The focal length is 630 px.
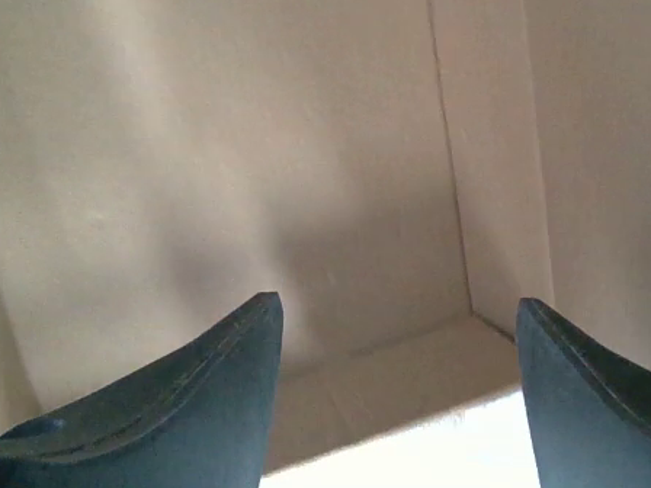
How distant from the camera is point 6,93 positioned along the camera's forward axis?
0.715ft

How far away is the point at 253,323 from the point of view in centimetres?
12.8

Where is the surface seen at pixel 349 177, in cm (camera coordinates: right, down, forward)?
(1.0, -2.7, 25.3)

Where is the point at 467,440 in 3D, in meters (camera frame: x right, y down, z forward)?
(0.069, 0.096, 0.299)

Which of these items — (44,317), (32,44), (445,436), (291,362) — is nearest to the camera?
(32,44)

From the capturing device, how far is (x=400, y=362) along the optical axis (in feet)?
0.889

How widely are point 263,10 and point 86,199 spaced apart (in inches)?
3.63

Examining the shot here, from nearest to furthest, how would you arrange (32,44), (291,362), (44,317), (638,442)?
(638,442) < (32,44) < (44,317) < (291,362)

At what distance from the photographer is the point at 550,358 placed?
112 millimetres

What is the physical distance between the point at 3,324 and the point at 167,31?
117mm

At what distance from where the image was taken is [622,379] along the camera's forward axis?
89 mm

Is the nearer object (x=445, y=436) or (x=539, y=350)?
(x=539, y=350)

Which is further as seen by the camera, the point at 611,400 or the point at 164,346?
the point at 164,346

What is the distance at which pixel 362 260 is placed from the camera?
0.264 metres

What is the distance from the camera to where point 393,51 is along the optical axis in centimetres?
24.5

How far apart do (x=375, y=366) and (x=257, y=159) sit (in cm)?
10.1

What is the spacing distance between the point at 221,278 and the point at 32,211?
68mm

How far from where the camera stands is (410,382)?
26.2cm

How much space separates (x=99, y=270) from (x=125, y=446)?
0.581 feet

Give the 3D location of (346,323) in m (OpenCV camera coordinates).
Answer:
(0.010, 0.034, 0.268)

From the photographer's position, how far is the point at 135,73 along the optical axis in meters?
0.225

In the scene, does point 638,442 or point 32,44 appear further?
point 32,44

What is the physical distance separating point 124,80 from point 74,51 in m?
0.017
